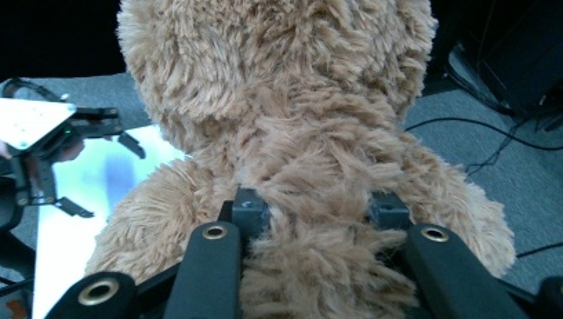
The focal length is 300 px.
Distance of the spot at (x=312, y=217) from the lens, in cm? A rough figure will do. About 8 centimeters from the camera.
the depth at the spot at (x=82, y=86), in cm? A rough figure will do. Roughly 132 centimeters from the viewpoint.
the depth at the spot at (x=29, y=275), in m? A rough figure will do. 0.63 meters.
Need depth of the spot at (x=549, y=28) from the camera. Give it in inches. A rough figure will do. Looks like 47 inches.
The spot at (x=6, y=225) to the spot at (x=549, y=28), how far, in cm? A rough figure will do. That's roughly 175 centimeters.
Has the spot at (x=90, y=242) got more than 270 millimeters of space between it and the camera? Yes.
